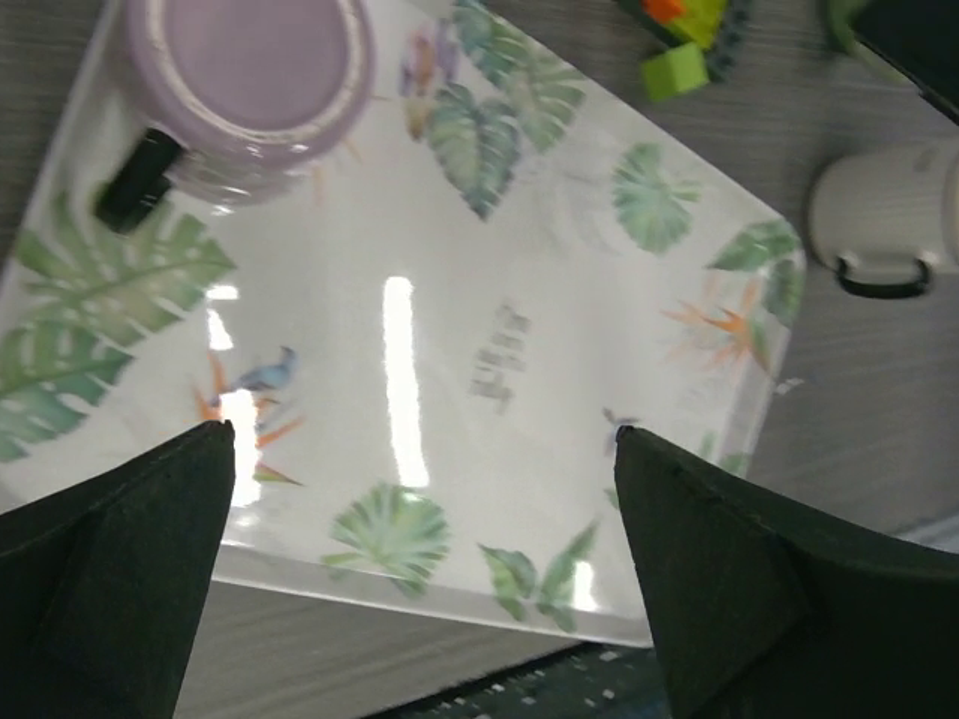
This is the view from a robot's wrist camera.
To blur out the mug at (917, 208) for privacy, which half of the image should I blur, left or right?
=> Right
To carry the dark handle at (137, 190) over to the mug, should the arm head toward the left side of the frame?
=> No
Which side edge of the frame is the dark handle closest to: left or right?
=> Left
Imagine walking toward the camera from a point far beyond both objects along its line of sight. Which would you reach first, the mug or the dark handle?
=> The mug
